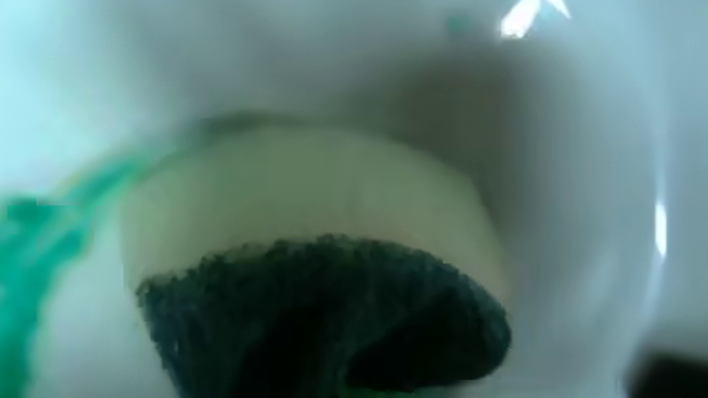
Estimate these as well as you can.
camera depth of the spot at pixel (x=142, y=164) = 87 mm
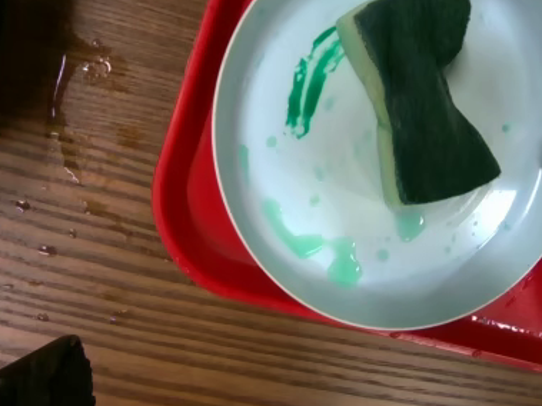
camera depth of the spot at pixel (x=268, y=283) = 222 mm
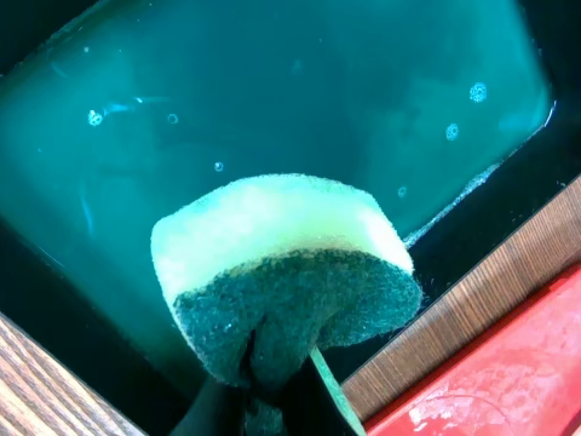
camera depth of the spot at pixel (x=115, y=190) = 161 mm
